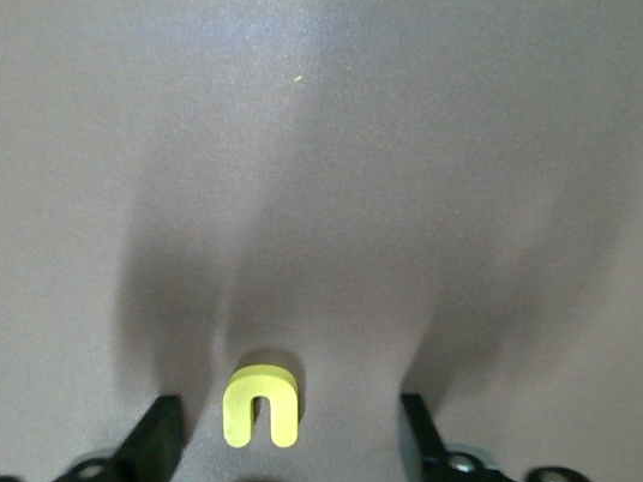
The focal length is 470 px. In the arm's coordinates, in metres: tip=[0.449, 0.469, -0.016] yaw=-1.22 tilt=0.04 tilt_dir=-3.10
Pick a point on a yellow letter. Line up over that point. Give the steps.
Yellow letter: at (271, 381)
Where the gripper would land: (290, 408)
Gap right in the image: about -0.003 m
Gap up in the image: about 0.021 m
Image right, in the arm's axes = (cos(yaw), sin(yaw)) = (cos(-1.22), sin(-1.22)) = (0.344, -0.939)
Image up, in the arm's axes = (-sin(yaw), cos(yaw)) = (0.939, 0.344)
Move = gap right * image right + gap up * image up = -0.003 * (0.344, -0.939) + 0.021 * (0.939, 0.344) = (0.019, 0.010) m
New position = tip + move = (0.449, 0.469) + (0.019, 0.010) = (0.468, 0.479) m
Length of the move = sqrt(0.019^2 + 0.010^2) = 0.021 m
Lined up to begin with (within 0.02 m)? 0.021 >= 0.02, so no
